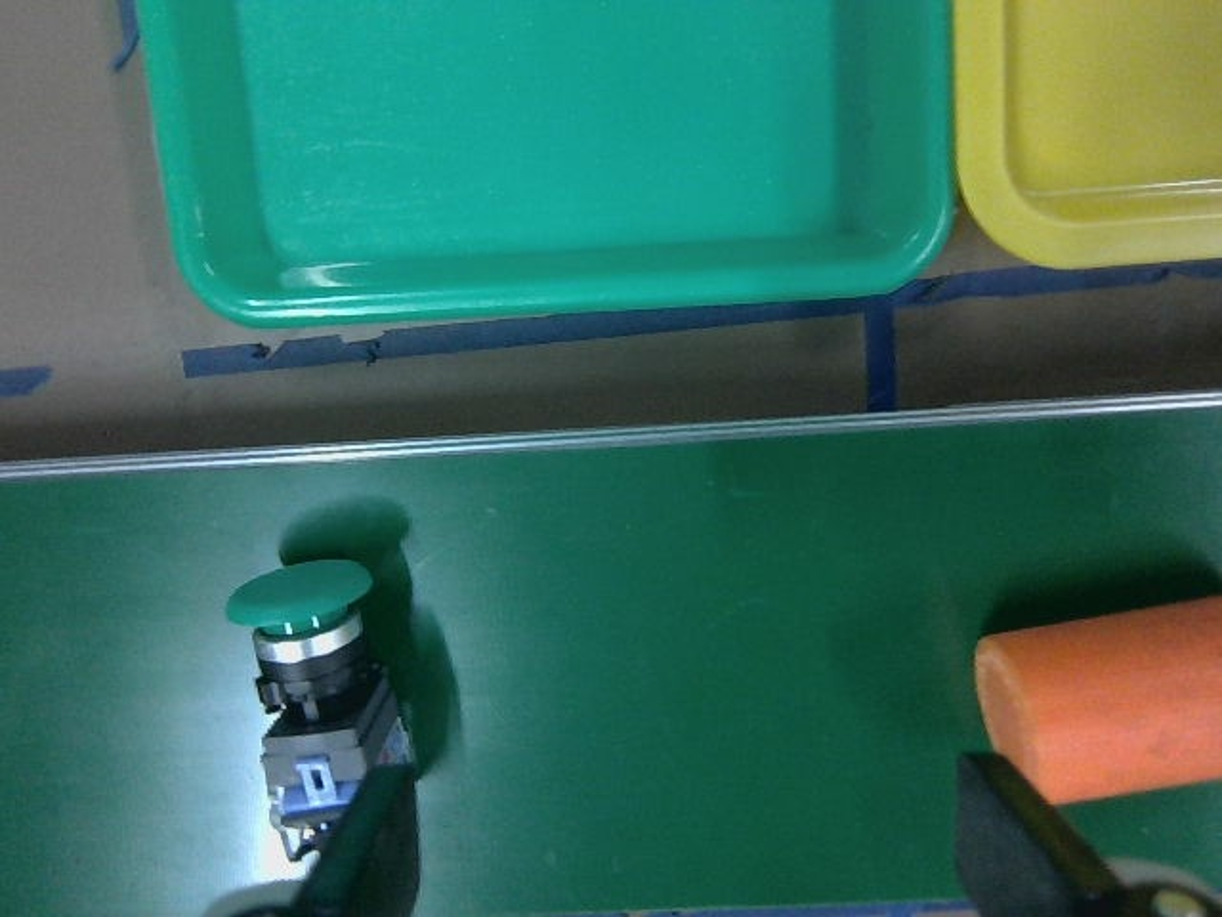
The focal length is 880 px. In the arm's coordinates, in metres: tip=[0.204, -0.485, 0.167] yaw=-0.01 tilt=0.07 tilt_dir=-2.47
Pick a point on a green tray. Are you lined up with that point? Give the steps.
Green tray: at (379, 161)
Spot straight below the gripper: (675, 612)
Offset right in the picture ≈ -0.099 m
Offset up in the picture ≈ 0.142 m
Picture right, in the arm's axes = (cos(yaw), sin(yaw)) = (cos(-0.01), sin(-0.01)) = (1.000, -0.010)
Picture up, in the arm's axes = (-sin(yaw), cos(yaw)) = (0.010, 1.000)
Move = offset right × picture right + offset up × picture up = -0.099 × (1.000, -0.010) + 0.142 × (0.010, 1.000) = (-0.098, 0.143) m
New position = tip + move = (0.204, -0.485) + (-0.098, 0.143) = (0.106, -0.342) m
Distance to move = √((-0.098)² + 0.143²) = 0.173 m
Lined up (within 0.02 m)? 0.173 ≥ 0.02, so no
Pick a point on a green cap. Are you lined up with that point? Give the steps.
Green cap: at (294, 600)
Spot straight below the gripper: (675, 612)
Offset right in the picture ≈ -0.104 m
Offset up in the picture ≈ 0.011 m
Picture right, in the arm's axes = (cos(yaw), sin(yaw)) = (cos(-0.01), sin(-0.01)) = (1.000, -0.010)
Picture up, in the arm's axes = (-sin(yaw), cos(yaw)) = (0.010, 1.000)
Move = offset right × picture right + offset up × picture up = -0.104 × (1.000, -0.010) + 0.011 × (0.010, 1.000) = (-0.104, 0.012) m
New position = tip + move = (0.204, -0.485) + (-0.104, 0.012) = (0.100, -0.473) m
Distance to move = √((-0.104)² + 0.012²) = 0.105 m
Lined up (within 0.02 m)? 0.105 ≥ 0.02, so no
